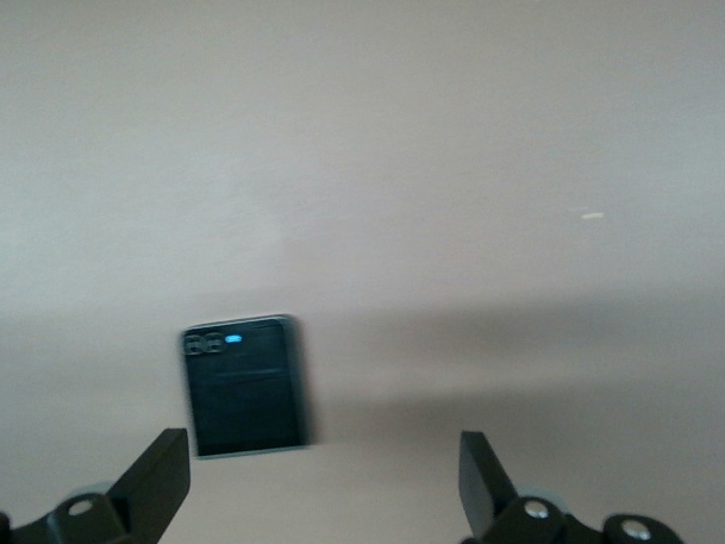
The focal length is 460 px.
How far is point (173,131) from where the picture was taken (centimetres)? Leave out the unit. 29.7
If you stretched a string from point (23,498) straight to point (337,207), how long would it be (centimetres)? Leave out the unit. 29.0
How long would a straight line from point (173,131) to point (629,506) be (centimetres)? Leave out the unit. 37.2
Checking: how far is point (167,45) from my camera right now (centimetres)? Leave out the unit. 29.7
